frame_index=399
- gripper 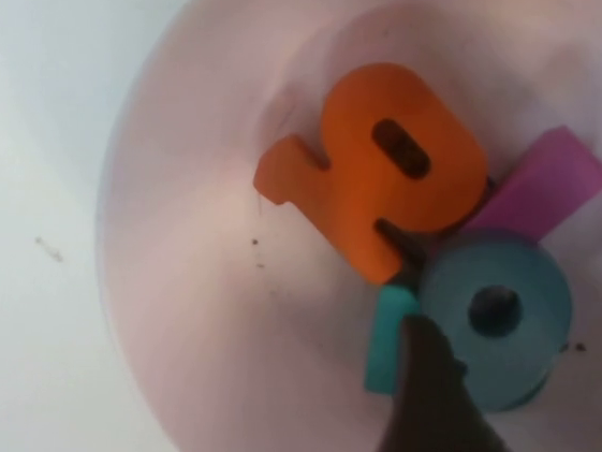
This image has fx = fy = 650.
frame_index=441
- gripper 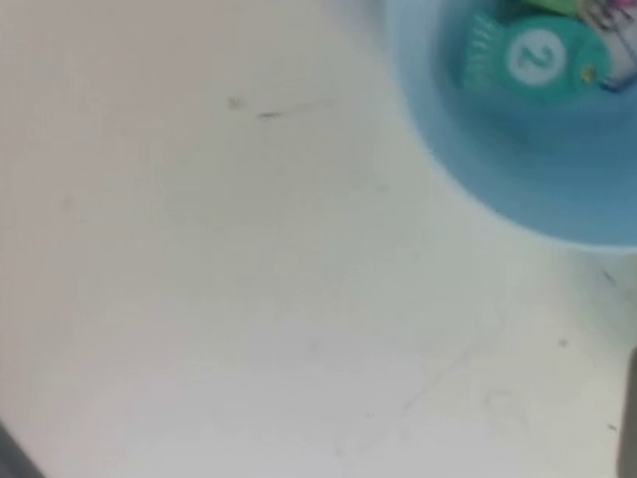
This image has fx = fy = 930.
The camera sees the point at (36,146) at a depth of 30.0 cm.
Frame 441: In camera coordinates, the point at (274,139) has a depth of 29.0 cm.
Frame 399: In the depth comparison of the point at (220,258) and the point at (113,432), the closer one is the point at (220,258).
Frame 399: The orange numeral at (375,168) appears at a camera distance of 13.1 cm.
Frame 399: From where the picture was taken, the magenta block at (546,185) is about 12.6 cm away.
